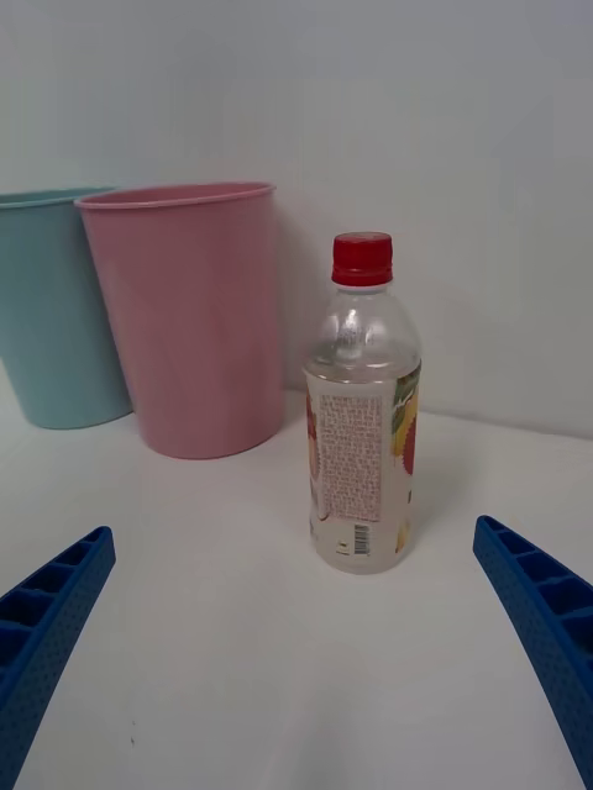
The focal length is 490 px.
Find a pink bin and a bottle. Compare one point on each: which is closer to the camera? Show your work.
Pink bin: at (192, 305), depth ≈ 38.0 cm
Bottle: at (363, 374), depth ≈ 25.4 cm
Depths: 25.4 < 38.0
Answer: bottle
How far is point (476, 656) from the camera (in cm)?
25.9
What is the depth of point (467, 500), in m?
0.371
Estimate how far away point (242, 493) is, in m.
0.395
